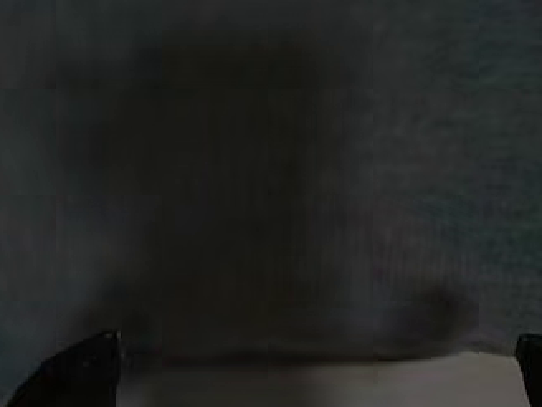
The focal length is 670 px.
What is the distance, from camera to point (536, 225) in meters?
0.147

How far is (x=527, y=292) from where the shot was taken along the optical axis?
0.492ft

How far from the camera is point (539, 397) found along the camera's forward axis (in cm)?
10.1

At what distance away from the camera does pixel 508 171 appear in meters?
0.148

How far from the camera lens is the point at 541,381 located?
100mm

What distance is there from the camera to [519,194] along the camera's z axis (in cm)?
14.7
